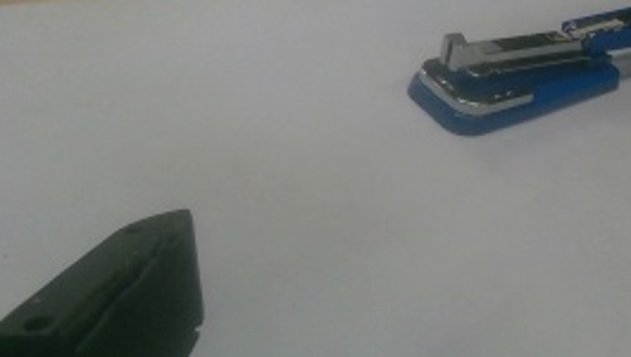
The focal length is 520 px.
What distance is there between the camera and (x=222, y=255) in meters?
0.20

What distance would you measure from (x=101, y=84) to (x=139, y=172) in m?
0.08

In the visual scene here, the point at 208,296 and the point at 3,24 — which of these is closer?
the point at 208,296

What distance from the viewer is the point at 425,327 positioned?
0.578ft

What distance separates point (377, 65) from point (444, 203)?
4.91 inches

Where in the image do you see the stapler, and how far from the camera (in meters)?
(544,60), 0.281 meters

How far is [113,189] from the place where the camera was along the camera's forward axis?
230mm

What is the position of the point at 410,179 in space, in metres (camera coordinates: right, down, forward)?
(0.045, 0.001, 0.237)

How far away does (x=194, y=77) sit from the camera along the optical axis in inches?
11.84

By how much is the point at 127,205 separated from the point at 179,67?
0.375 ft

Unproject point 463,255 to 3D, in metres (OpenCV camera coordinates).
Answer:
(0.060, 0.031, 0.202)

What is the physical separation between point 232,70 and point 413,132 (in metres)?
0.11

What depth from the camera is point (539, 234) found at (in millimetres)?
210

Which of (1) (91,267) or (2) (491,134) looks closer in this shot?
(1) (91,267)

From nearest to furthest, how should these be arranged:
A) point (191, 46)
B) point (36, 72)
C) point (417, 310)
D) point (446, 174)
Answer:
point (417, 310), point (446, 174), point (36, 72), point (191, 46)

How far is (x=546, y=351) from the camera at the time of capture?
168 mm

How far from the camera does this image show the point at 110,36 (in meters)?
0.33

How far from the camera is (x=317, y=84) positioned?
0.981 feet
